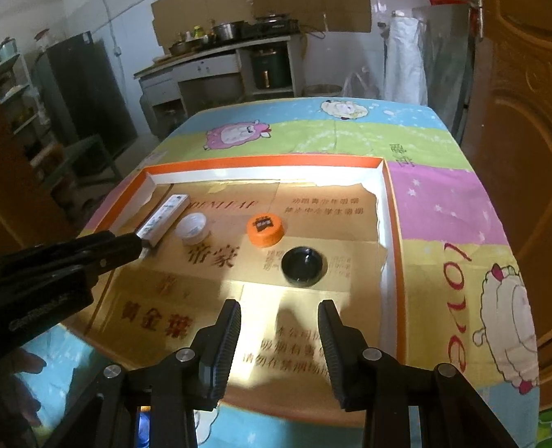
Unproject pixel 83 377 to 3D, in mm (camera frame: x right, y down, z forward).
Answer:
(-173, 131, 143)

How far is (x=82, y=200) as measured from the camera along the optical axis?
4.903ft

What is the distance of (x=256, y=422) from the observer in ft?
0.39

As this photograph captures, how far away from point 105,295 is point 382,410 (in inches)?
9.90

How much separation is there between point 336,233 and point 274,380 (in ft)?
0.42

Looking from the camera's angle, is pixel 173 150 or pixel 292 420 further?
pixel 173 150

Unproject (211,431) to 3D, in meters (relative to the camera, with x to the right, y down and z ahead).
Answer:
(-0.041, 0.128, 0.114)

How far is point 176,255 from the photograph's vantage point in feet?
0.72

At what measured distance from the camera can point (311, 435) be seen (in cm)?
10.7

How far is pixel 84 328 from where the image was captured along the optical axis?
178mm

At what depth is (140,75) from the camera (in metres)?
1.46

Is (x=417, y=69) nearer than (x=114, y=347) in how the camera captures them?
No

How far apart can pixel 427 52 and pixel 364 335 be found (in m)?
1.65

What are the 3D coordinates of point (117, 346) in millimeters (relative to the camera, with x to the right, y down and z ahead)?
(-134, 100, 164)

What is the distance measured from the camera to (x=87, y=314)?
0.19 meters

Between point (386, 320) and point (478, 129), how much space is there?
903mm

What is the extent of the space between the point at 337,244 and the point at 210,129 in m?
0.36

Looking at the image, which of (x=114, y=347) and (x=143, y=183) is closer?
(x=114, y=347)

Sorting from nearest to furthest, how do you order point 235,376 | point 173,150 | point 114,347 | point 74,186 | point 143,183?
point 235,376 → point 114,347 → point 143,183 → point 173,150 → point 74,186

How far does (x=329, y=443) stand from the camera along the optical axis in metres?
0.10

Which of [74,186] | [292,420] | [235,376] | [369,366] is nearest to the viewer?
[369,366]

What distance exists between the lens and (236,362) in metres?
0.15

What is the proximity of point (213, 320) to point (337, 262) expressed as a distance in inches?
4.07
